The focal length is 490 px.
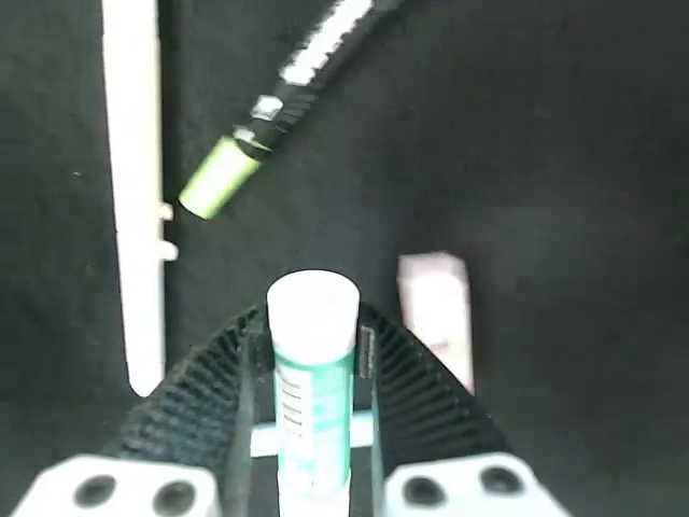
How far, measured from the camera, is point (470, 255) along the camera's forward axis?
16.0cm

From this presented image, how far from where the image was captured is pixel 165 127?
143 millimetres

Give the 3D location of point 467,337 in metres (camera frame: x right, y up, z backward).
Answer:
(0.044, -0.029, -0.168)

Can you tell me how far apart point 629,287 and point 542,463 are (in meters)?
0.094

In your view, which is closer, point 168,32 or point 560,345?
point 168,32

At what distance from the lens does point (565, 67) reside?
0.128 metres

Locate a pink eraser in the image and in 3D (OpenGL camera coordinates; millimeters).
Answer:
[436, 312], at (33, -20, -164)

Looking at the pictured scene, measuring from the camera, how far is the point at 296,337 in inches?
4.66

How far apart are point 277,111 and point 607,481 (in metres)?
0.212

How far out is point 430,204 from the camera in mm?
151

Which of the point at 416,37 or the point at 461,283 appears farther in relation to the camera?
the point at 461,283

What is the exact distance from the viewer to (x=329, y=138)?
0.142 meters

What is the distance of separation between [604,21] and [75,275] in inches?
7.09

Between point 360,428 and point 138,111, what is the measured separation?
14.3 centimetres

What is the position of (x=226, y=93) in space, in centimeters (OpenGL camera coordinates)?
(-3.1, 4.5, -13.6)

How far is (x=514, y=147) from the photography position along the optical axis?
0.460ft

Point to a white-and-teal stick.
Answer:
(313,303)

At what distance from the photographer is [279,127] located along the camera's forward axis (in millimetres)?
139
